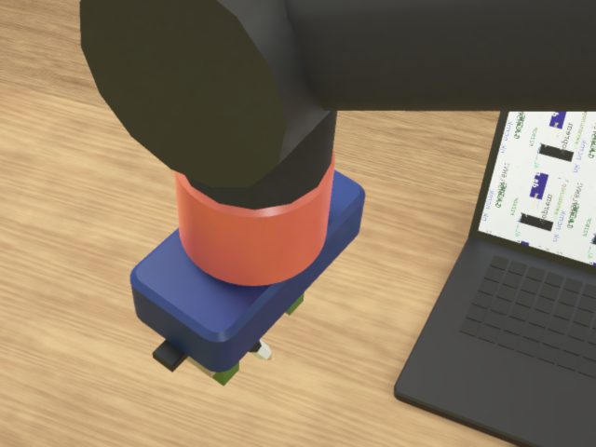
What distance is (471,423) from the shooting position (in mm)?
779

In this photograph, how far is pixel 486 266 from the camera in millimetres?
909

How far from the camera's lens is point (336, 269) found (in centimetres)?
92.9

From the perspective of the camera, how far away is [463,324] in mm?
855

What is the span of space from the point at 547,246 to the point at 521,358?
0.14m

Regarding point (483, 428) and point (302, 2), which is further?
point (483, 428)

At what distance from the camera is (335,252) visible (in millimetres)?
447

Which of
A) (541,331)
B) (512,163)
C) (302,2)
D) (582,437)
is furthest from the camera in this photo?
(512,163)

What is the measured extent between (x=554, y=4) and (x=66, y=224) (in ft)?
2.73

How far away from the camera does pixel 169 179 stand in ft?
3.42

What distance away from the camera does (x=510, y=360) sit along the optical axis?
823 mm

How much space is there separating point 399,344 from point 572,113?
283 mm

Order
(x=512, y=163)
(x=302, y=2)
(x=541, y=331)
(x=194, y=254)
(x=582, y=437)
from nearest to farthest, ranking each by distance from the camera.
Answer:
1. (x=302, y=2)
2. (x=194, y=254)
3. (x=582, y=437)
4. (x=541, y=331)
5. (x=512, y=163)

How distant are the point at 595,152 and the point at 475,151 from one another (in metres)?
1.42

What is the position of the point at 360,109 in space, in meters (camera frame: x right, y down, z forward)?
(0.021, -0.038, 0.298)

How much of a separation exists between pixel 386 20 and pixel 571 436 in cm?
60.1

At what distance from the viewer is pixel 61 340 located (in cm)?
87.3

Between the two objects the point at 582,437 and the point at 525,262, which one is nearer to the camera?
the point at 582,437

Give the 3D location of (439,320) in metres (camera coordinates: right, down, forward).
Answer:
(0.137, 0.095, 0.860)

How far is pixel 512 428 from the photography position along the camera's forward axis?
2.530 ft

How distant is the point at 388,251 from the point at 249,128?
0.67 metres

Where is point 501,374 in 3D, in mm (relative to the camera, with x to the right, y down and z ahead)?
(187, 139, 812)
